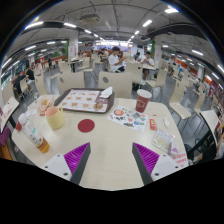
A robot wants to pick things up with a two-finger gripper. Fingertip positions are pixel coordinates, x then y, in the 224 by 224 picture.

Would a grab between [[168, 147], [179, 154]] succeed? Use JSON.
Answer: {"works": true}

